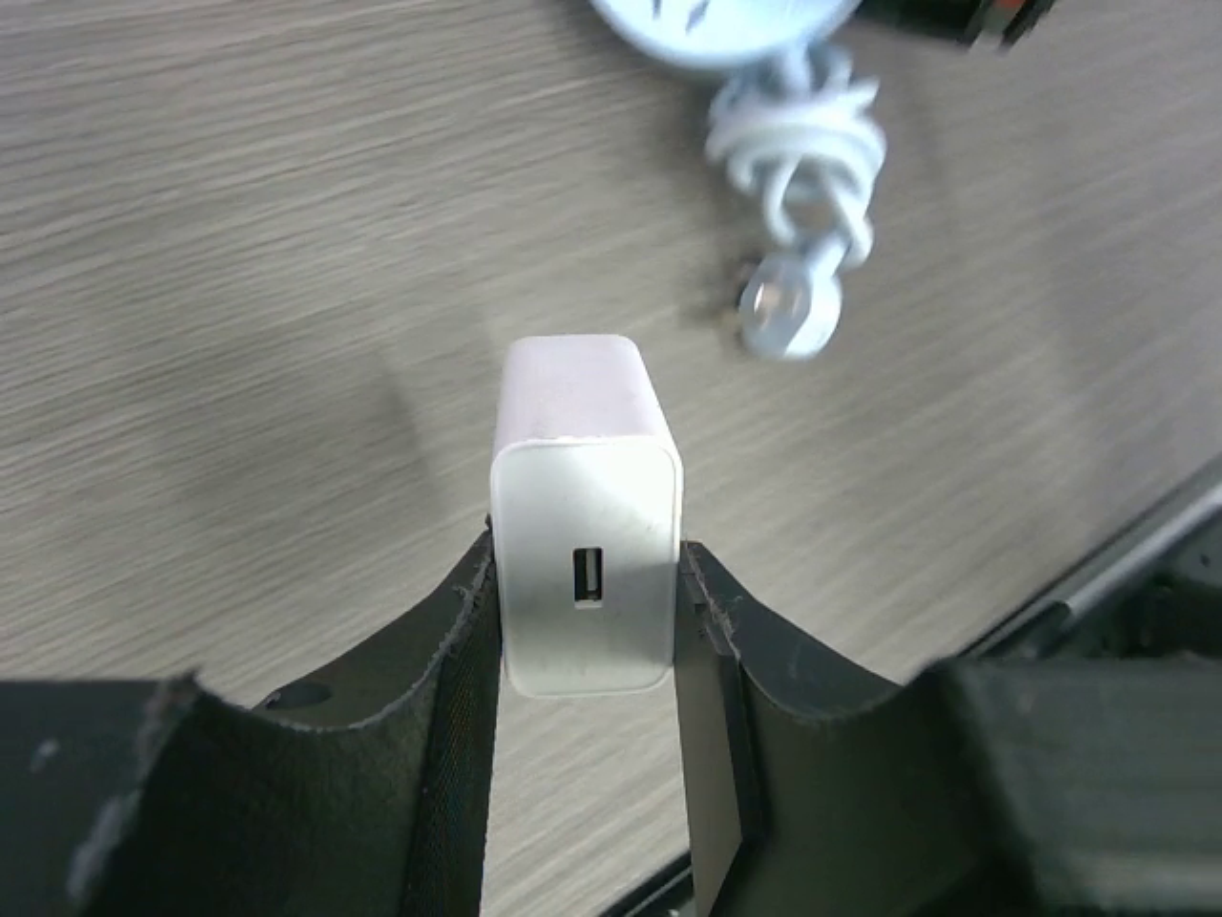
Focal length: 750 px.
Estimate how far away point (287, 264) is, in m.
0.219
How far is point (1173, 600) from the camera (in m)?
0.395
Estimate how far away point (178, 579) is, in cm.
21.0
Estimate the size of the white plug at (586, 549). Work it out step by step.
Real size ≈ 7.1 cm
Edges: (586, 337), (586, 694)
Size in the image = 694 − 337 = 357 px
